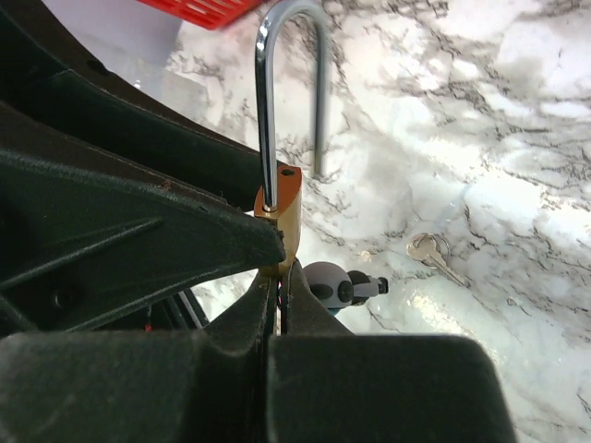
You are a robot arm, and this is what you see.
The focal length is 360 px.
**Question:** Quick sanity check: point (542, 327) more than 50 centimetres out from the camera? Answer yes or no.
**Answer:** no

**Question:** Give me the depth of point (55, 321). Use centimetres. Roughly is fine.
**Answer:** About 11 centimetres from the camera.

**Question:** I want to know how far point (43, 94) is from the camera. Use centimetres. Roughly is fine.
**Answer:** The camera is 11 centimetres from point (43, 94).

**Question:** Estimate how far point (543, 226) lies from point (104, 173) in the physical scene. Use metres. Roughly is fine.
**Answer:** I'd say 0.21 metres.

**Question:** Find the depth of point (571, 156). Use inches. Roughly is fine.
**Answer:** The depth is 8 inches.

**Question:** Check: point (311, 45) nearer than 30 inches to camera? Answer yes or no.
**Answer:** yes

